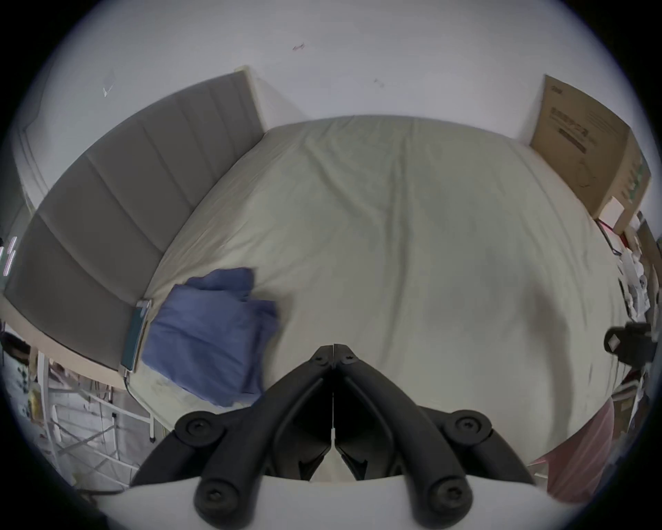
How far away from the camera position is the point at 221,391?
17.1 cm

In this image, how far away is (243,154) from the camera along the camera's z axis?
0.68 metres

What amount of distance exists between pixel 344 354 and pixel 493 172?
672 mm

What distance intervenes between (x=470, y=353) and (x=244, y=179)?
650 mm

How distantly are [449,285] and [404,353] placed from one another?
0.400 feet

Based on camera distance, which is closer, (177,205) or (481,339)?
(481,339)

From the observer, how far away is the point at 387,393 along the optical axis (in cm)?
6.2

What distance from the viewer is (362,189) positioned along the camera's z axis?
1.296ft

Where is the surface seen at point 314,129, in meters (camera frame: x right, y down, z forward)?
(-0.069, -0.577, 0.697)

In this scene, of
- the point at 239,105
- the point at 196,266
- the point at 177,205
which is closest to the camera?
the point at 196,266

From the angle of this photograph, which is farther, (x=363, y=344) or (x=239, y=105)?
(x=239, y=105)

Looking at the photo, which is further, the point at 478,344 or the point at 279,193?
the point at 279,193

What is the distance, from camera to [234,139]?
603 mm

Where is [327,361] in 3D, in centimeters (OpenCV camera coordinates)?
(-0.2, 4.6, 8.9)

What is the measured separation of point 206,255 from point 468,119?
3.980ft

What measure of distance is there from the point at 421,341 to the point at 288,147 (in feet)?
2.26

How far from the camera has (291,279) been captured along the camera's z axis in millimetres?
293

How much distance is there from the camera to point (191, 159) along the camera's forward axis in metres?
0.43

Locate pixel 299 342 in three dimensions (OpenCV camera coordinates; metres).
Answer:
(-0.041, 0.097, 0.237)

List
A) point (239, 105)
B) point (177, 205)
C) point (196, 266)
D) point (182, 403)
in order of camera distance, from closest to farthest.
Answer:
point (182, 403), point (196, 266), point (177, 205), point (239, 105)

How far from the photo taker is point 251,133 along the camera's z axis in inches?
27.29

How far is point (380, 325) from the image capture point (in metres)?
0.24

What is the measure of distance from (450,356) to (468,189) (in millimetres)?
385
